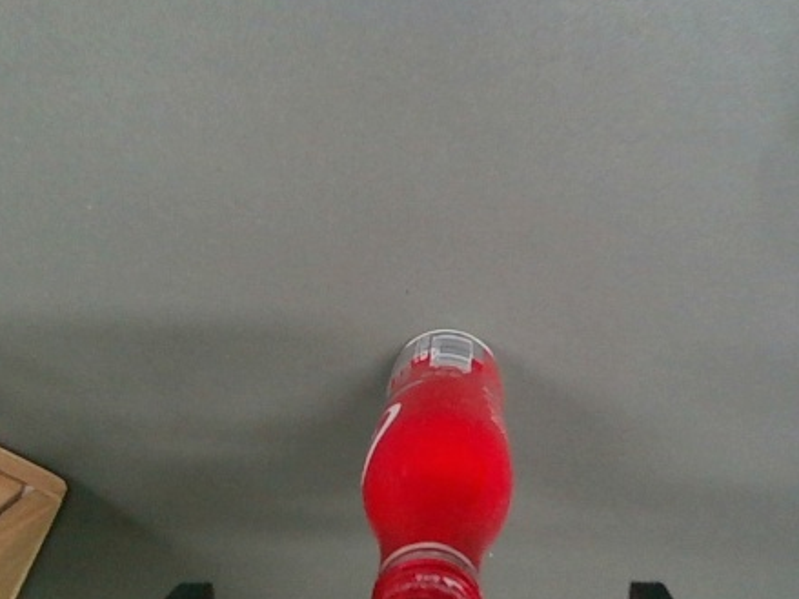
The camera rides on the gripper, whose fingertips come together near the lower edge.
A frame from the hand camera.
find the forward offset of the bottle from the fingertips along the gripper's axis
Report lengths in mm. Number only. -> 54
hand lined up w/ the bottle to within 20 millimeters? -> Yes.
